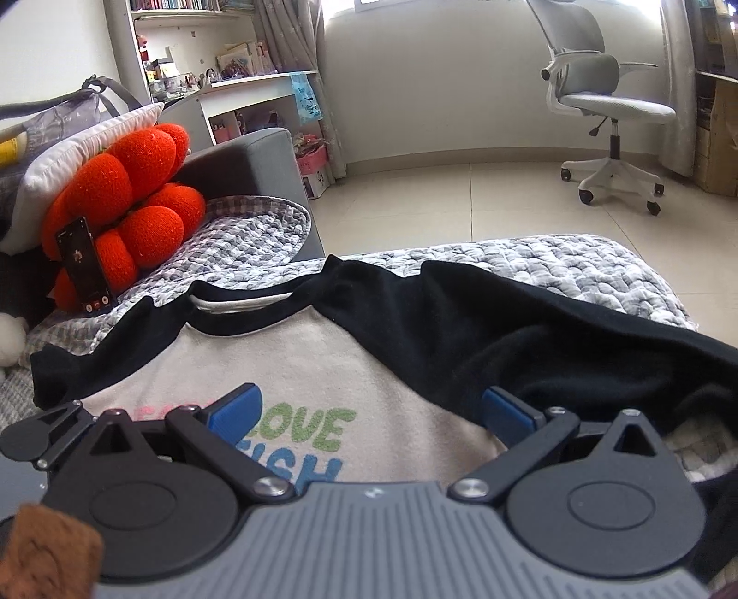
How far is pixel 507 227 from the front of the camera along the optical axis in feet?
3.853

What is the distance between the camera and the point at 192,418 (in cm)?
8.2

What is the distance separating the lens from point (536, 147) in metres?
1.713

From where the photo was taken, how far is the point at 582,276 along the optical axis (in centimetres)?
23.5

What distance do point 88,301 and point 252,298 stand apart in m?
0.370

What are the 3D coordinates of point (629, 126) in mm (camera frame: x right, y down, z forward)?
(1534, -1062, 1392)

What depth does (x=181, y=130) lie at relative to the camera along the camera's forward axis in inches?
21.47

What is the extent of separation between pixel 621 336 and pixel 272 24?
2184 millimetres

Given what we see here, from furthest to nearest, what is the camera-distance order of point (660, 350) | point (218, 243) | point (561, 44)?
1. point (561, 44)
2. point (218, 243)
3. point (660, 350)

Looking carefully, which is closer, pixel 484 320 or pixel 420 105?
pixel 484 320

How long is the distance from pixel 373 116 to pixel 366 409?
2.037m

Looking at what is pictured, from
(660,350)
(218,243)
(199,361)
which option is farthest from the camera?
(218,243)

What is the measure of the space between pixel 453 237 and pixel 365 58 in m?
1.297

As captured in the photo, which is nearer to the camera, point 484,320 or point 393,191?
point 484,320

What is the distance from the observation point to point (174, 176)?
63.4 cm

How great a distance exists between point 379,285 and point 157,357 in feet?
0.684

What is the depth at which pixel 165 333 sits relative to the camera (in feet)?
0.938

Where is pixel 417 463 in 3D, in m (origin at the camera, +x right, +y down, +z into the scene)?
(0.022, 0.075, 0.150)

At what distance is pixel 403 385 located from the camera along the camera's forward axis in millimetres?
192

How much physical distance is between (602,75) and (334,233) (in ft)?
4.886

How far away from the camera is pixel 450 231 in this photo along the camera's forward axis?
4.059 ft

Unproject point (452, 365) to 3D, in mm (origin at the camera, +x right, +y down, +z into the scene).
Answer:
(47, 34, 191)
